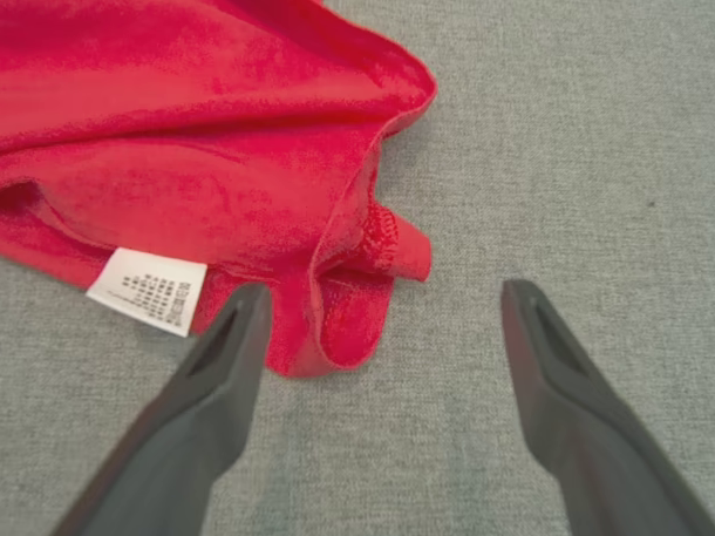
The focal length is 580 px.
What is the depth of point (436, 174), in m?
0.207
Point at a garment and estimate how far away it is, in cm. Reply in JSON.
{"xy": [12, 38], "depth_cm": 18.5}
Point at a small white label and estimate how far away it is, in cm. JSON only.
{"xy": [147, 286], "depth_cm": 16.1}
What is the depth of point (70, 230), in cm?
16.6
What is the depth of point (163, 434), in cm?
7.4
